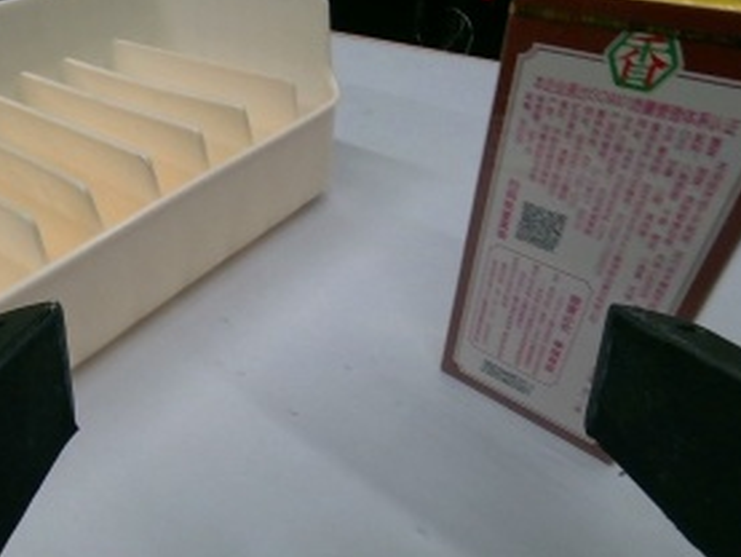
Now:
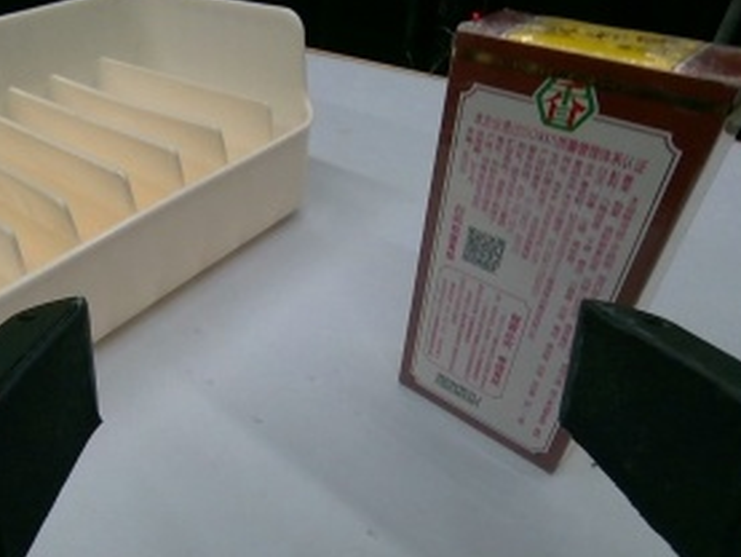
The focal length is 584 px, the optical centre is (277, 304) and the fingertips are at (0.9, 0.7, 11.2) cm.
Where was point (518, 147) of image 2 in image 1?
[585, 112]
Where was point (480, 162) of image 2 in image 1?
[539, 130]
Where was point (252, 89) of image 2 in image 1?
[276, 67]
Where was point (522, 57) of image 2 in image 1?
[594, 10]
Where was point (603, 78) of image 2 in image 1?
[688, 30]
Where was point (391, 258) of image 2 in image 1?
[424, 241]
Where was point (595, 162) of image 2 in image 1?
[676, 124]
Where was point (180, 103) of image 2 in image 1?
[200, 83]
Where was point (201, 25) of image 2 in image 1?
[220, 1]
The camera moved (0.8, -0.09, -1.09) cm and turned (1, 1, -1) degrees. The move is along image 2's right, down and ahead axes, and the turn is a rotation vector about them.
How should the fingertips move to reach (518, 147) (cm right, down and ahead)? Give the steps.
Match in image 1: (585, 112)
Lens distortion: small
Corrected for the turn = (585, 112) rotated by (-1, -1, 1) degrees = (574, 130)
Disparity in x = 574 - 518 = 56 px
Pixels from centre = 574 - 277 = 297 px
Depth = (focal length * move right - pixels from centre * move ahead) / disparity = (584 * 0.8 - 297 * (-1.09)) / 56 = (467.2 - (-323.73)) / 56 = 790.93 / 56 = 14.1 cm
Right of the camera = (x - centre x) * depth / focal length = (518 - 277) * 14.1 / 584 = 5.8 cm
Down from the camera = (y - centre y) * depth / focal length = (147 - 304) * 14.1 / 584 = -3.8 cm
Offset = (right, down, depth) - fingertips = (5.8, -3.8, 14.1) - (0.9, 0.7, 11.2) = (4.9, -4.5, 2.9) cm
Between the fingers? no
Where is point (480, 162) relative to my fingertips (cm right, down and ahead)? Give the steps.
Match in image 1: (539, 130)
Lens distortion: small
Corrected for the turn = (539, 130) rotated by (-1, -1, 1) degrees = (528, 147)
Disparity in x = 528 - 480 = 48 px
Pixels from centre = 528 - 277 = 251 px
Depth = (focal length * move right - pixels from centre * move ahead) / disparity = (584 * 0.8 - 251 * (-1.09)) / 48 = (467.2 - (-273.59)) / 48 = 740.79 / 48 = 15.4 cm
Right of the camera = (x - centre x) * depth / focal length = (480 - 277) * 15.4 / 584 = 5.4 cm
Down from the camera = (y - centre y) * depth / focal length = (162 - 304) * 15.4 / 584 = -3.7 cm
Offset = (right, down, depth) - fingertips = (5.4, -3.7, 15.4) - (0.9, 0.7, 11.2) = (4.5, -4.4, 4.2) cm
Between the fingers? no
